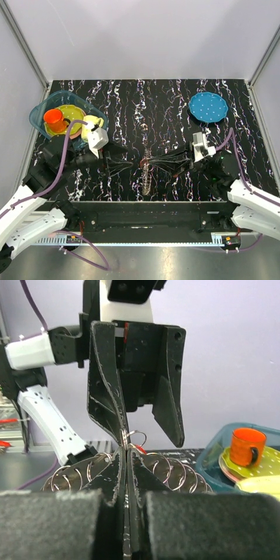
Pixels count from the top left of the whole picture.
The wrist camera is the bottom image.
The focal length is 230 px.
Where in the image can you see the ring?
(69, 482)

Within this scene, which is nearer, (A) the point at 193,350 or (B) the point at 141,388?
(B) the point at 141,388

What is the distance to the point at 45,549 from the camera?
0.096 feet

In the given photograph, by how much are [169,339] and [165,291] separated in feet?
1.624

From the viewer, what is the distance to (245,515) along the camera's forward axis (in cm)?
3.3

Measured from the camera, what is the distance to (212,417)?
80.6cm

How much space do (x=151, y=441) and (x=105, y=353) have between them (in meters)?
0.632

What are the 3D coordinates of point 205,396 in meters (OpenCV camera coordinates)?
(0.218, -0.081, 0.772)

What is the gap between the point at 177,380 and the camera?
23.7cm

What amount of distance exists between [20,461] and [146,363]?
0.646 meters

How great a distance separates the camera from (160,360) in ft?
0.815

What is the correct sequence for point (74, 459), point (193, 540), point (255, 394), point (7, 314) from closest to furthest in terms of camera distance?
point (193, 540) → point (74, 459) → point (7, 314) → point (255, 394)

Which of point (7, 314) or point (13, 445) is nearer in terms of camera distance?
point (7, 314)

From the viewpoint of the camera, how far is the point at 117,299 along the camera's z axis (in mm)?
226

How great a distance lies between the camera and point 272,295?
66.0cm

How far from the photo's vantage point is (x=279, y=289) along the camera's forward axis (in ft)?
2.149

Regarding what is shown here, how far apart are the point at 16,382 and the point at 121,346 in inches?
13.82

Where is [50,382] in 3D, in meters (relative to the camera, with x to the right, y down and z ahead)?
(-0.293, -0.121, 0.734)
